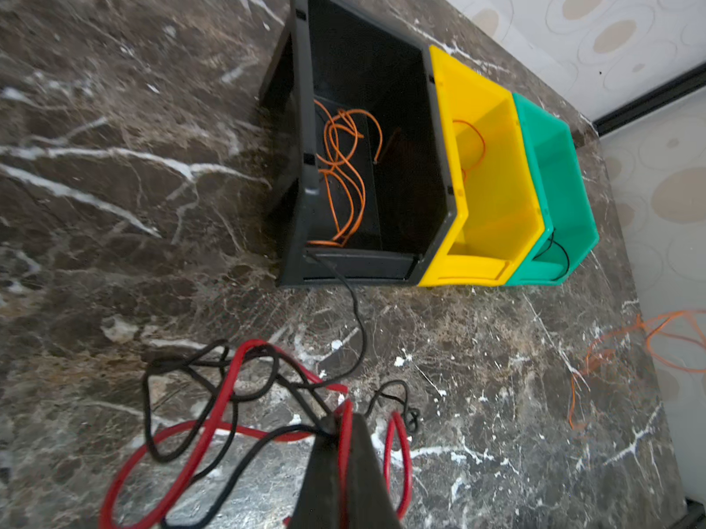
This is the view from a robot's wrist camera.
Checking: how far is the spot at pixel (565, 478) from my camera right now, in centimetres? Approximately 35.1 centimetres.
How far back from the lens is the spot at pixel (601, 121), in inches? Approximately 28.6 inches.
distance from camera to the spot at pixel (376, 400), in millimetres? Approximately 239 millimetres.
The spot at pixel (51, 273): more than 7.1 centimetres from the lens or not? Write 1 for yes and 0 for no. 1
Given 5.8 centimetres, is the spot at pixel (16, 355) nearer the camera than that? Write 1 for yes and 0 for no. 0
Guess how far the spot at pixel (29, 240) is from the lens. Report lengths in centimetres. Approximately 14.7 centimetres.
